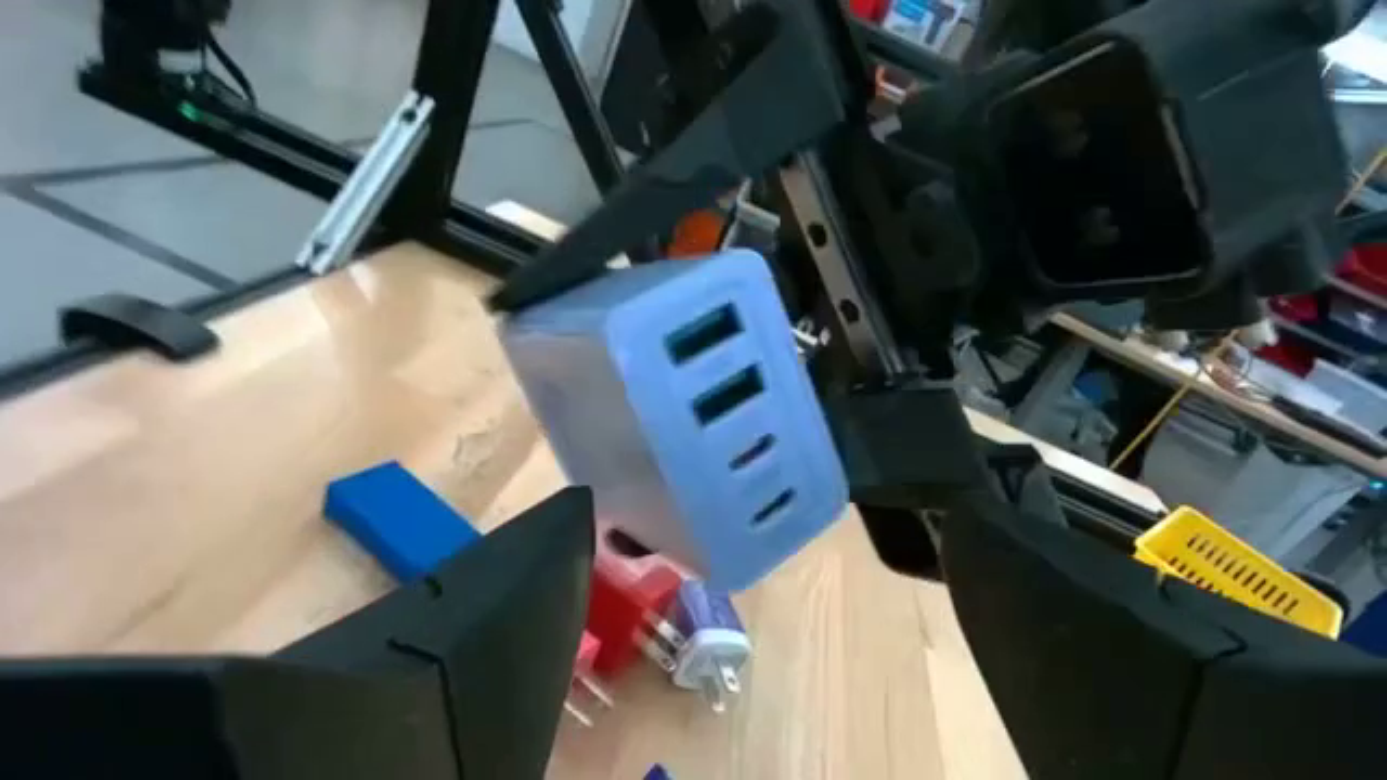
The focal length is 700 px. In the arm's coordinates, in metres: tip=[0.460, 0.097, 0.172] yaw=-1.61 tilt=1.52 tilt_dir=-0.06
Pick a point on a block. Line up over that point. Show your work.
Block: pixel (683, 423)
Spot straight below the gripper: (765, 512)
Error right in the picture ≈ -0.018 m
Error up in the picture ≈ -0.007 m (measured in the arm's xy plane; from this camera angle, the point appears above the landing spot)
Picture right, in the arm's axes = (cos(yaw), sin(yaw)) = (cos(-1.61), sin(-1.61)) = (-0.039, -0.999)
Picture up, in the arm's axes = (-sin(yaw), cos(yaw)) = (0.999, -0.039)
Move = error right * picture right + error up * picture up = -0.018 * (-0.039, -0.999) + (-0.007) * (0.999, -0.039) = (-0.006, 0.018) m
Goal = tip + move = (0.460, 0.097) + (-0.006, 0.018) = (0.454, 0.115) m
Length of the move = sqrt((-0.006)^2 + 0.018^2) = 0.019 m
Already lined up (within 0.02 m)? 0.019 < 0.02, so yes
